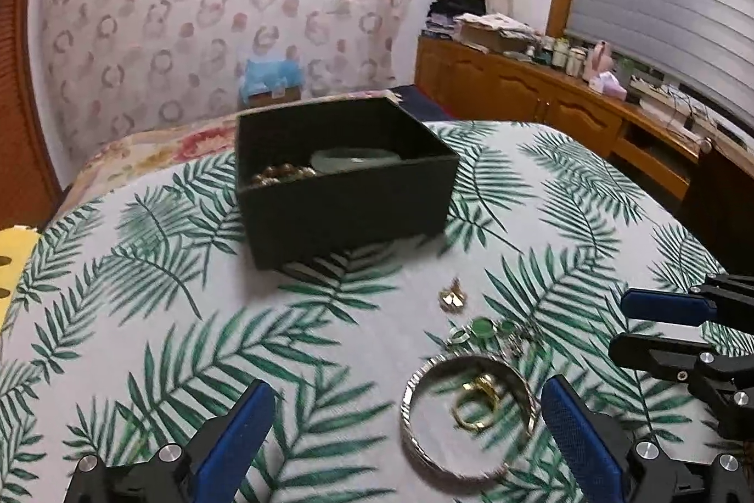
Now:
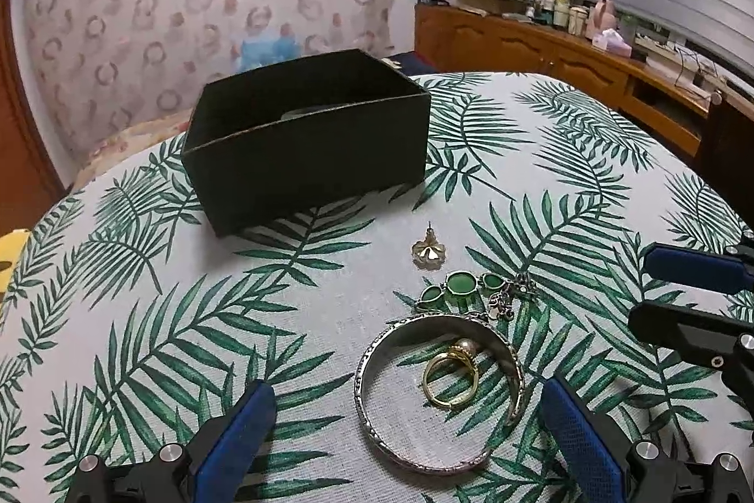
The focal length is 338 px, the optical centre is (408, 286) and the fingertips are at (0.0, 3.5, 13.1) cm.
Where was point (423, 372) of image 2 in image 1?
[452, 400]
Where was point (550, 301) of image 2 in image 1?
[552, 343]
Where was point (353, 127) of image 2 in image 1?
[392, 184]
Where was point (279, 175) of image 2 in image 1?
[323, 221]
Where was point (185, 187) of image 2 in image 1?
[215, 214]
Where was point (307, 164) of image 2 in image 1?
[349, 213]
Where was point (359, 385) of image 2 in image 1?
[406, 412]
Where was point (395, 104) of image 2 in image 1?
[429, 165]
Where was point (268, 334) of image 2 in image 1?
[315, 365]
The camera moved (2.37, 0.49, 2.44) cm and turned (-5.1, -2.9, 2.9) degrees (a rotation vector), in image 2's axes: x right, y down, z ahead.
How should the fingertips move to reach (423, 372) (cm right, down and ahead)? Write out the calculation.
Match in image 1: (452, 400)
Lens distortion: small
Corrected for the turn = (452, 400) rotated by (5.1, 2.9, -2.9) degrees = (473, 365)
Shift in x = 473 − 423 = 50 px
Pixels from centre = 473 − 408 = 65 px
Depth = (focal length × move right − pixels from centre × move ahead) / shift = (338 × 2.37 − 65 × 2.44) / 50 = (801.06 − 158.6) / 50 = 642.46 / 50 = 12.8 cm
Right of the camera = (x − centre x) × depth / focal length = (423 − 408) × 12.8 / 338 = 0.6 cm
Down from the camera = (y − centre y) × depth / focal length = (372 − 286) × 12.8 / 338 = 3.3 cm
From the fingertips = (right, down, depth) − fingertips = (0.6, 3.3, 12.8) − (0.0, 3.5, 13.1) = (0.6, -0.2, -0.3) cm
Between the fingers? yes
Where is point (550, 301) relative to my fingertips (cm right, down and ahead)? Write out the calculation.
Match in image 1: (552, 343)
Lens distortion: too large to triangulate
Depth by eye ≈ 14.5 cm
Right of the camera ≈ 6.5 cm
Down from the camera ≈ 0.7 cm
From the fingertips = (right, down, depth) − fingertips = (6.5, 0.7, 14.5) − (0.0, 3.5, 13.1) = (6.5, -2.8, 1.4) cm
Between the fingers? no
